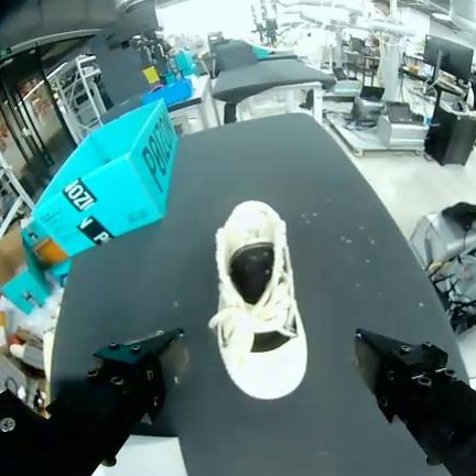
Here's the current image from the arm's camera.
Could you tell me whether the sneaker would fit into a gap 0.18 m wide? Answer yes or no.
yes
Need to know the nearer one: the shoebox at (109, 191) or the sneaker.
the sneaker
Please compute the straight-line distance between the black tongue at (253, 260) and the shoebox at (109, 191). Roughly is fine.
0.30 m
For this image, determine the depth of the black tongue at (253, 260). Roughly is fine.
0.26 m
